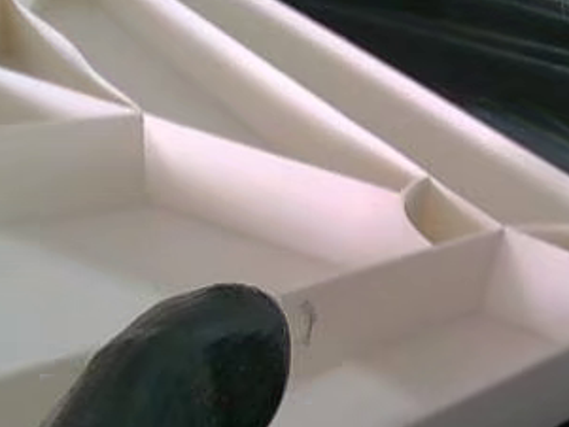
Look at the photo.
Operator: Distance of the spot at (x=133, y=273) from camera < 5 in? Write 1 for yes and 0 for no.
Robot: 0
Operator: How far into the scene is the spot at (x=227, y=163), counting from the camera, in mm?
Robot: 262 mm from the camera.
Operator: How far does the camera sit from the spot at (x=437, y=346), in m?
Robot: The camera is 0.222 m from the spot at (x=437, y=346).
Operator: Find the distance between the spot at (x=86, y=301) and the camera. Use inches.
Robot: Somewhere near 9.1 in.
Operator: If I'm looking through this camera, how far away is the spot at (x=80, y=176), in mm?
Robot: Maybe 268 mm.
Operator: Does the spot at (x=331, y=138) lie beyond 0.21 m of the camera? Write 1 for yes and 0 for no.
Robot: 1
